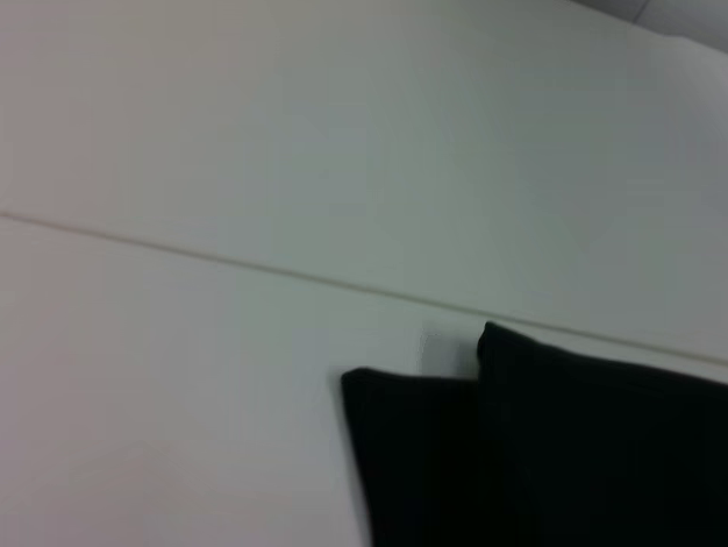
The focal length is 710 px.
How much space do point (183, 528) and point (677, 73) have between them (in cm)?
71.1

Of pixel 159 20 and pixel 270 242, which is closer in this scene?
pixel 270 242

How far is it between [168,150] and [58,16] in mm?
125

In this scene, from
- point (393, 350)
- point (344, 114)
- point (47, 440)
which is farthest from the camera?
point (344, 114)

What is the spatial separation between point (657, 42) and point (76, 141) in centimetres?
68.1

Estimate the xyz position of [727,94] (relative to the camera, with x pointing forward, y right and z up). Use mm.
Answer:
(761, 385, 189)

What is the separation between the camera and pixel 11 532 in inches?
8.46

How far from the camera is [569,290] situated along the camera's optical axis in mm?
393

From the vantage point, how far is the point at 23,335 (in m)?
0.26

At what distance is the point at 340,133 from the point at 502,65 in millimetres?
230

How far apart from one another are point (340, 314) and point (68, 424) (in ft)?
0.40

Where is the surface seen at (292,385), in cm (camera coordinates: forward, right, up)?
(28.5, -2.9, -4.5)

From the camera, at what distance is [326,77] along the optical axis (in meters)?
0.48

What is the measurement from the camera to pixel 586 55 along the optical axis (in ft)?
2.27

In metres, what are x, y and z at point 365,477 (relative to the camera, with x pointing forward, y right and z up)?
(0.263, 0.001, -0.076)

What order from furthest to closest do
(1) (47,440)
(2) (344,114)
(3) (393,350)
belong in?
(2) (344,114) > (3) (393,350) > (1) (47,440)

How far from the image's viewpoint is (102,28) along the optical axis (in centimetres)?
42.6

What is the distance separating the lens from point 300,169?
39.2 centimetres

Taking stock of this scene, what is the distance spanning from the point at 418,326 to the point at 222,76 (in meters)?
0.21

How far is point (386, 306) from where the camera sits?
1.092 ft

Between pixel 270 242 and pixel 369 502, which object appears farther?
pixel 270 242

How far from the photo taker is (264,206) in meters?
0.36

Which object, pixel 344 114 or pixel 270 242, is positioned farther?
pixel 344 114
